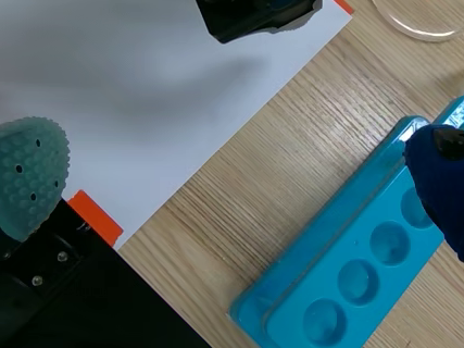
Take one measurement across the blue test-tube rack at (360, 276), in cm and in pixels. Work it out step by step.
Actual size ≈ 6.1 cm
Opposite edges: (318, 212), (403, 290)
Apparent size = √((403 - 318)² + (290 - 212)²) = 115 px
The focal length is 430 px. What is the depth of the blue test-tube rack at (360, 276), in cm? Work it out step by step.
Depth = focal length × actual size / apparent size = 430 × 6.1 / 115 = 22.8 cm
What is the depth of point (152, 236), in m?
0.239
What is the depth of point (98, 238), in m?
0.234
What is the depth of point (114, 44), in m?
0.261
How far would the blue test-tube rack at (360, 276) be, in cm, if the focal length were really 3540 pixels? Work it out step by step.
Depth = focal length × actual size / apparent size = 3540 × 6.1 / 115 = 187.8 cm
